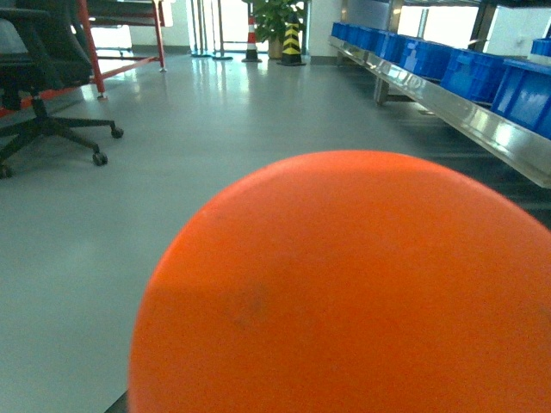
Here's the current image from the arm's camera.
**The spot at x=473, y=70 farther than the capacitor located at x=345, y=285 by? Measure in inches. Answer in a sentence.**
Behind the capacitor located at x=345, y=285, at a greater camera distance, sits the spot at x=473, y=70, by 47.3 in.

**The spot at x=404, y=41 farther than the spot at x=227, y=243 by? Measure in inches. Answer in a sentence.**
Behind the spot at x=227, y=243, at a greater camera distance, sits the spot at x=404, y=41, by 74.4 in.

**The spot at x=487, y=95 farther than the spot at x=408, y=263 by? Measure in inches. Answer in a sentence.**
Behind the spot at x=408, y=263, at a greater camera distance, sits the spot at x=487, y=95, by 46.2 in.

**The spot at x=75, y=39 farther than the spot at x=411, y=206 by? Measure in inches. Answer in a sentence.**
Behind the spot at x=411, y=206, at a greater camera distance, sits the spot at x=75, y=39, by 54.6 in.

